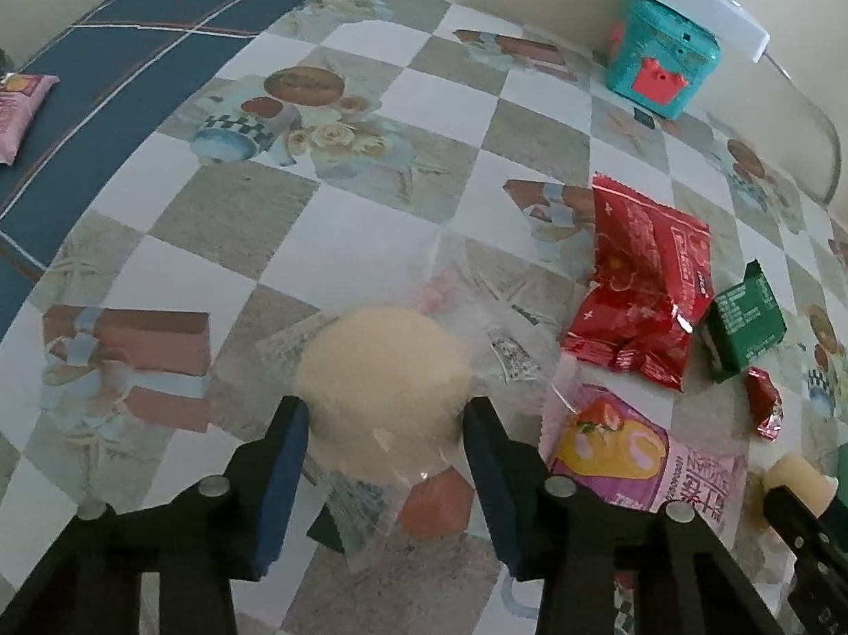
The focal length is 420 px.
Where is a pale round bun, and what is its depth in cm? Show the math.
Pixel: (385, 380)
Edge pixels: (361, 480), (400, 308)
Span in pixels = sqrt((400 - 361)^2 + (480 - 308)^2) = 176 px
Physical span: about 6.3 cm
Distance from the camera = focal length * physical span / span in pixels = 420 * 6.3 / 176 = 15.0 cm
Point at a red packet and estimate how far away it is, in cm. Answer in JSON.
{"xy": [651, 294], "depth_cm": 14.8}
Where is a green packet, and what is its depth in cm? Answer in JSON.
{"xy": [743, 325], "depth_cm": 15.6}
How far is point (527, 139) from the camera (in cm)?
23.2
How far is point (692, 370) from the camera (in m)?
0.171
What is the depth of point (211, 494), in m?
0.074
